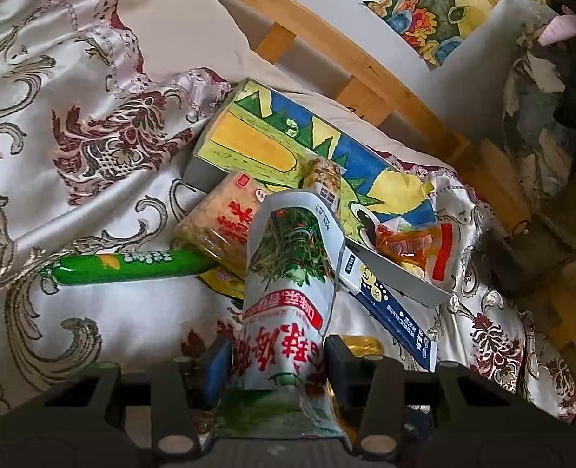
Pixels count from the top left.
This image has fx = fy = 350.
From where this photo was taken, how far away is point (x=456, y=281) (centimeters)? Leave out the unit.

46.4

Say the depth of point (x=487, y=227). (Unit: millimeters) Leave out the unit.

536

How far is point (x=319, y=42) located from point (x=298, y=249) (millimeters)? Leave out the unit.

550

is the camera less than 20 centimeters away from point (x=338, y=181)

no

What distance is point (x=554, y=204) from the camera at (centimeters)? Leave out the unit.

43.6

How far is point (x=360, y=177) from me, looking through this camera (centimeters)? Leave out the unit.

53.3

